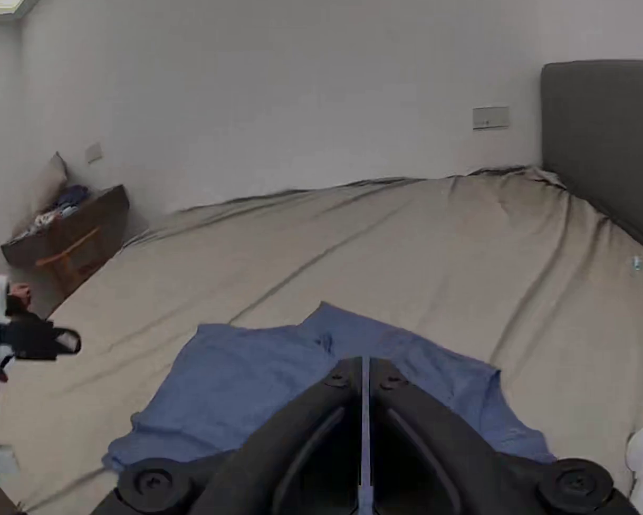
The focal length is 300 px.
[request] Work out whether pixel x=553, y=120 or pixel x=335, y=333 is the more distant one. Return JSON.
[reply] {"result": "pixel x=553, y=120"}
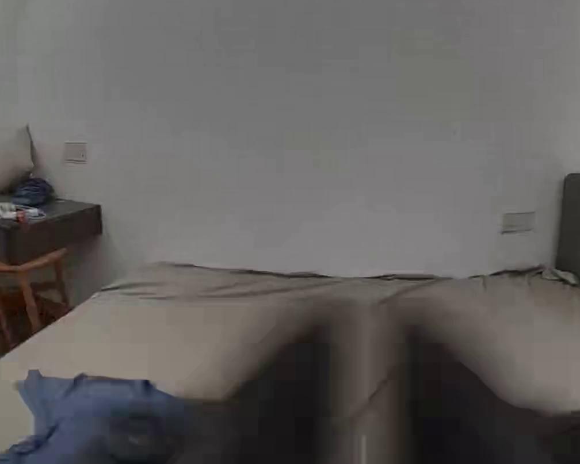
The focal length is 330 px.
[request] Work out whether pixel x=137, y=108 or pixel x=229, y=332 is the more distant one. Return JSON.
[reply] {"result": "pixel x=137, y=108"}
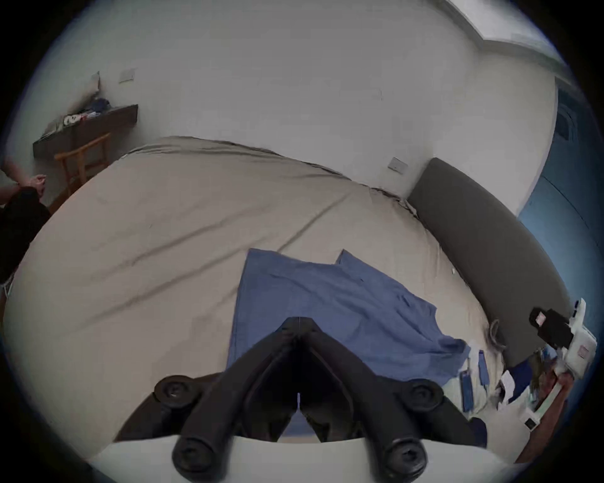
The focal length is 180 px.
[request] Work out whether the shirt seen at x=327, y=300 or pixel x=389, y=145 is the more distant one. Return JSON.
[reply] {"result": "pixel x=389, y=145"}
